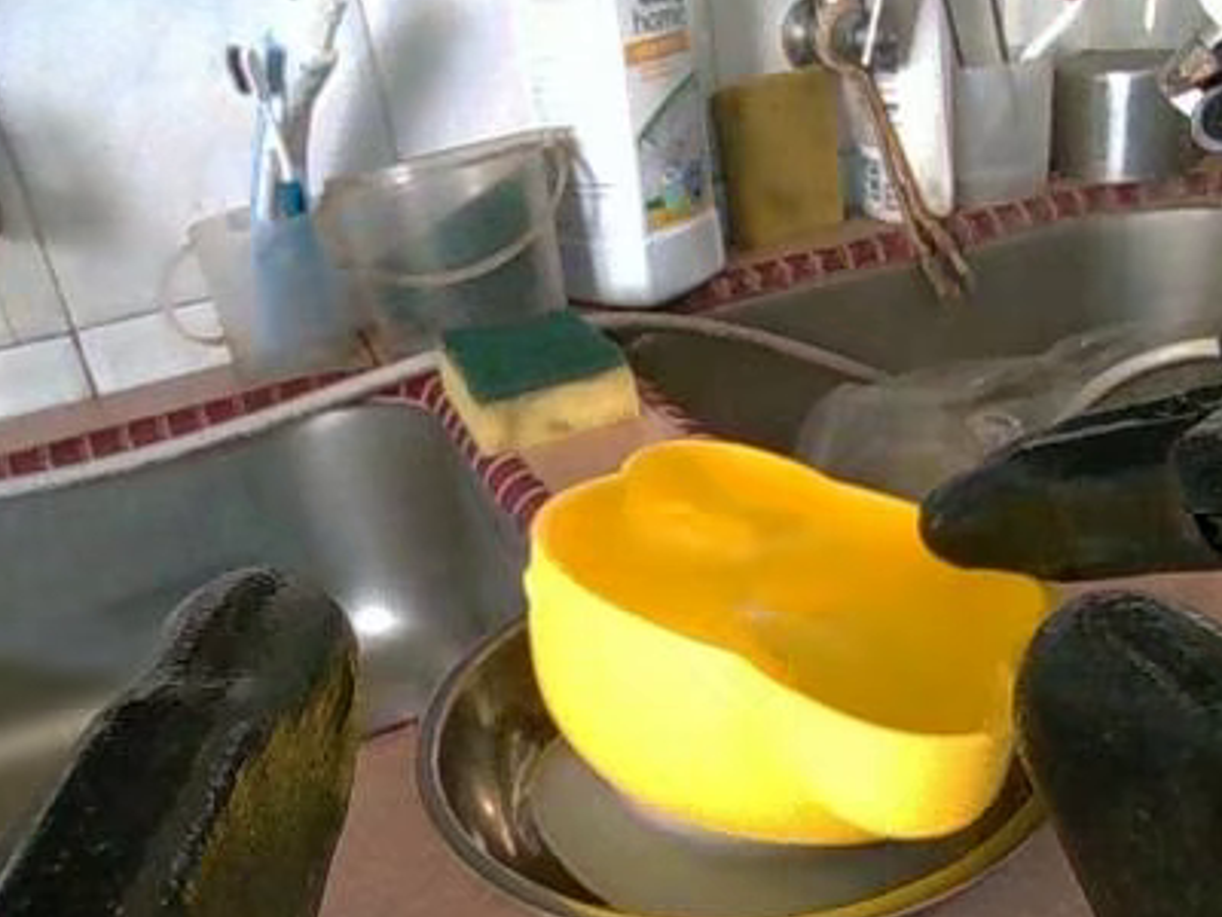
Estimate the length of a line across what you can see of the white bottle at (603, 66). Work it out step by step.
Actual size: about 8.5 cm
Endpoints: (528, 73), (698, 58)
Size in the image = sqrt((698 - 528)^2 + (73 - 58)^2) = 171 px
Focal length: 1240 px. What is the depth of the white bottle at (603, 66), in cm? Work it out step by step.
Depth = focal length * actual size / size in the image = 1240 * 8.5 / 171 = 61.6 cm
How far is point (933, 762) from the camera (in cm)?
19.1
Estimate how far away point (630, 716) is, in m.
0.225
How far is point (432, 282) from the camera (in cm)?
57.6
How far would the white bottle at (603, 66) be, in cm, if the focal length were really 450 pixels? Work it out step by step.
Depth = focal length * actual size / size in the image = 450 * 8.5 / 171 = 22.4 cm
